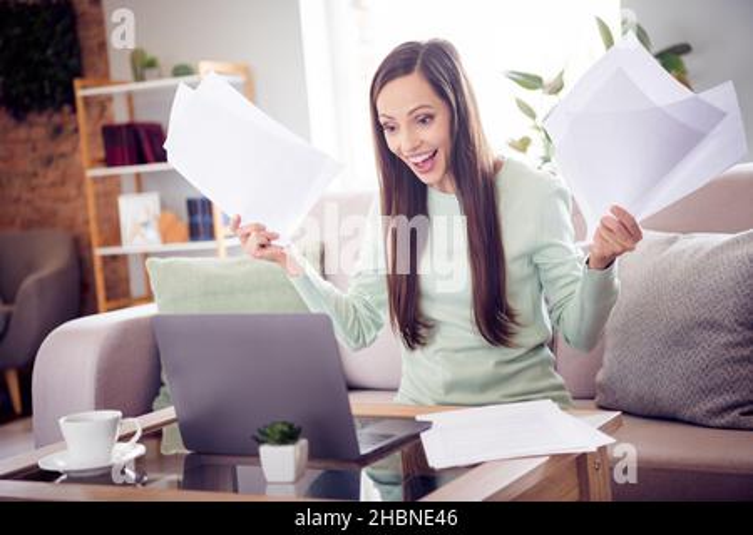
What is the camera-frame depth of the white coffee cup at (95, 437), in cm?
318.5
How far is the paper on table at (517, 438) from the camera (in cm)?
313.0
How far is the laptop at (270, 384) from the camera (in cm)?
311.6
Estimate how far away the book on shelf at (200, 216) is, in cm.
793.0
